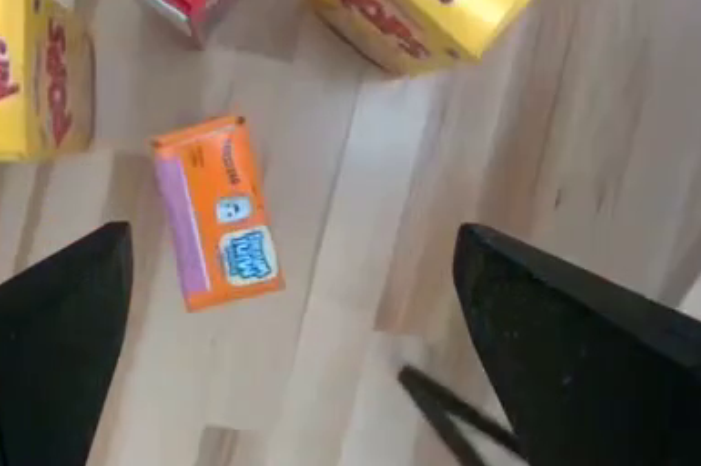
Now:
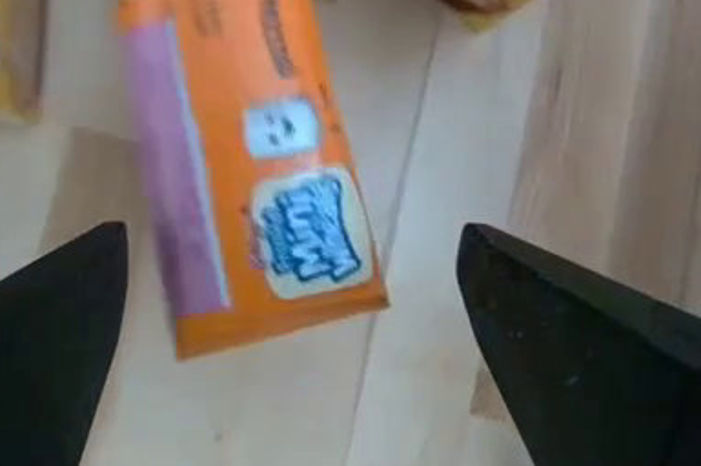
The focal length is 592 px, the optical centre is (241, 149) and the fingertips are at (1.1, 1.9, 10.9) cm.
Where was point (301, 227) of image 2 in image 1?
[243, 254]
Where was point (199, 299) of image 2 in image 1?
[195, 286]
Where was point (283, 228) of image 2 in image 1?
[234, 255]
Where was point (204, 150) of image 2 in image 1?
[197, 219]
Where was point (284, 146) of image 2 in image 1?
[235, 217]
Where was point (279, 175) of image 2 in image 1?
[232, 231]
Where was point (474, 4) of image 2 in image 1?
[383, 66]
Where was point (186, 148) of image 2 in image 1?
[189, 218]
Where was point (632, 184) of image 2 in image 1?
[490, 188]
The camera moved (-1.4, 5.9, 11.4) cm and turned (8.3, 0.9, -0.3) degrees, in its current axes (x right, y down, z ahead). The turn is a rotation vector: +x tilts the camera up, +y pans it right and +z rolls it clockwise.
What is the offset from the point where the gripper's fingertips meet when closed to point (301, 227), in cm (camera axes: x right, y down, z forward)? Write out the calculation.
Same point in image 1: (243, 254)
Lens distortion: small
With the camera's turn undone = (243, 254) rotated by (-8.3, -0.9, 0.3) degrees = (233, 345)
Shift in y = 345 − 227 = 118 px
Pixels from centre = 345 − 149 = 196 px
Depth = (focal length × move down − pixels from centre × move ahead) / shift = (592 × 5.9 − 196 × 11.4) / 118 = (3492.8 − 2234.4) / 118 = 1258.4 / 118 = 10.7 cm
Right of the camera = (x − centre x) × depth / focal length = (301 − 241) × 10.7 / 592 = 1.1 cm
Down from the camera = (y − centre y) × depth / focal length = (227 − 149) × 10.7 / 592 = 1.4 cm
Offset = (right, down, depth) − fingertips = (1.1, 1.4, 10.7) − (1.1, 1.9, 10.9) = (0.0, -0.5, -0.2) cm
Would the fingertips close on that exact spot? yes
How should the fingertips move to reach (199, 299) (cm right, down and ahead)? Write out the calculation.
Same point in image 1: (195, 286)
Lens distortion: small
With the camera's turn undone = (195, 286) rotated by (-8.3, -0.9, 0.3) degrees = (182, 380)
Shift in y = 380 − 299 = 81 px
Pixels from centre = 380 − 149 = 231 px
Depth = (focal length × move down − pixels from centre × move ahead) / shift = (592 × 5.9 − 231 × 11.4) / 81 = (3492.8 − 2633.4) / 81 = 859.4 / 81 = 10.6 cm
Right of the camera = (x − centre x) × depth / focal length = (199 − 241) × 10.6 / 592 = -0.8 cm
Down from the camera = (y − centre y) × depth / focal length = (299 − 149) × 10.6 / 592 = 2.7 cm
Offset = (right, down, depth) − fingertips = (-0.8, 2.7, 10.6) − (1.1, 1.9, 10.9) = (-1.9, 0.8, -0.3) cm
Would the fingertips close on that exact spot? yes
